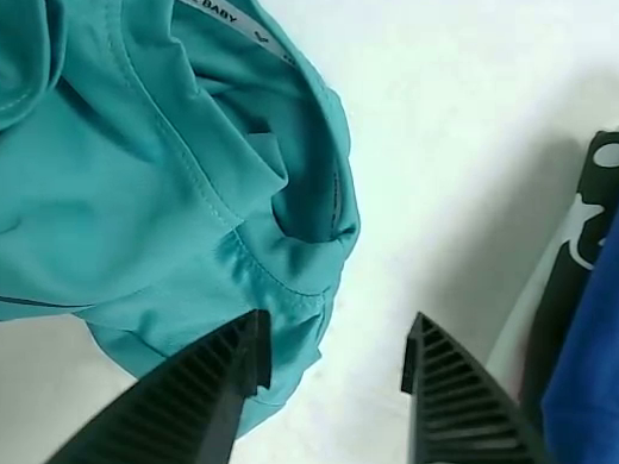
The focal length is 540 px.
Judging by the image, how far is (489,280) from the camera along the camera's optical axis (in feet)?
0.737

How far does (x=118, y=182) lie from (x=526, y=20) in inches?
6.55

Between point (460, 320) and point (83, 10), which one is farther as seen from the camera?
point (460, 320)

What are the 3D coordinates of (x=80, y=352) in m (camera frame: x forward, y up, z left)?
(0.221, -0.050, 0.096)

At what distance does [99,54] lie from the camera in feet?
0.633

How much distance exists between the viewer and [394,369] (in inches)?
8.98

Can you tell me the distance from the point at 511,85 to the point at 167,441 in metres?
0.189

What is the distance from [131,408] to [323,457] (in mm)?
159

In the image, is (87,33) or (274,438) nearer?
(87,33)

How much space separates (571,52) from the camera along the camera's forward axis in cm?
21.5

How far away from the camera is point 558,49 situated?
215mm

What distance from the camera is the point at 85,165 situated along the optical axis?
0.191 meters

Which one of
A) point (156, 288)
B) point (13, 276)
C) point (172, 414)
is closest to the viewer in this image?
point (172, 414)

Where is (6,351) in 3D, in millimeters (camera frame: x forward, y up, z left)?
(220, -50, 126)

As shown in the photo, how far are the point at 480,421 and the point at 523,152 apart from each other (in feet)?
0.508

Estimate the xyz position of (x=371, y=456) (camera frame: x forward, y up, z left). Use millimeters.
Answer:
(233, -98, -27)

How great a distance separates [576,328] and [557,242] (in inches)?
1.78

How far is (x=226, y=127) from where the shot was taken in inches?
7.43

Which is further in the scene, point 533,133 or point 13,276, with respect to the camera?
point 533,133

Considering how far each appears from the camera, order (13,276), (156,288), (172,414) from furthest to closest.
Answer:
1. (156,288)
2. (13,276)
3. (172,414)

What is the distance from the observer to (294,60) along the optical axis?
20.1cm

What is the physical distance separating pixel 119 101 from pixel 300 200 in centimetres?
7.6

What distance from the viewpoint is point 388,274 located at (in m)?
0.222
